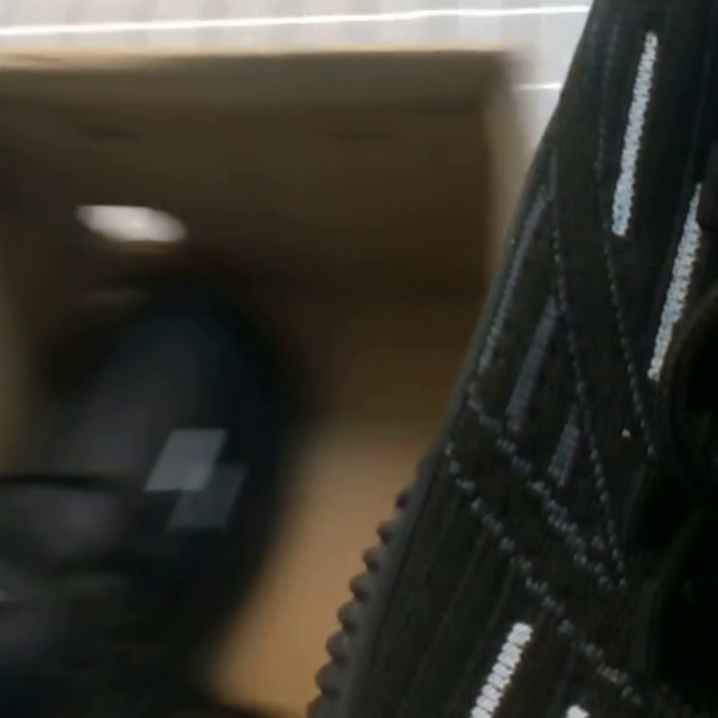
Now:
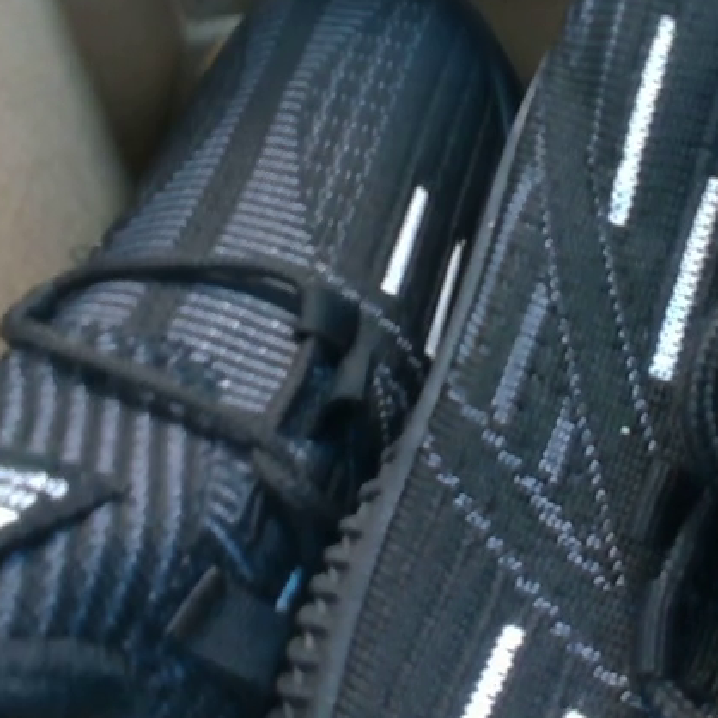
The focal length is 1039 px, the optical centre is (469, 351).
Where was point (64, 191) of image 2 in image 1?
[32, 411]
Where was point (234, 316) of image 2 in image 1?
[104, 504]
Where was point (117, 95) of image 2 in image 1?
[74, 348]
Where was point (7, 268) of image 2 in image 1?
out of view
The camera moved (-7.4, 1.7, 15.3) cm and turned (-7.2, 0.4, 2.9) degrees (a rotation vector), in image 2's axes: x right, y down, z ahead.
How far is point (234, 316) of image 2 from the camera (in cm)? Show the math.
Same point in image 1: (104, 504)
Lens distortion: small
With the camera's turn undone = (104, 504) rotated by (7.2, -0.4, -2.9) degrees = (105, 391)
Shift in x = 105 - 234 = -129 px
Pixels from centre = 105 - 469 = -364 px
Depth = (focal length · move right - pixels from centre · move ahead) / shift = (1039 · (-7.4) - (-364) · 15.3) / (-129) = (-7688.6 - (-5569.2)) / (-129) = -2119.4 / (-129) = 16.4 cm
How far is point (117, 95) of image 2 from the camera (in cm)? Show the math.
Same point in image 1: (74, 348)
Lens distortion: small
With the camera's turn undone = (74, 348) rotated by (7.2, -0.4, -2.9) degrees = (60, 237)
Shift in y = 237 - 95 = 142 px
Pixels from centre = 237 - 351 = -114 px
Depth = (focal length · move down - pixels from centre · move ahead) / shift = (1039 · 1.7 - (-114) · 15.3) / 142 = (1766.3 - (-1744.2)) / 142 = 3510.5 / 142 = 24.7 cm
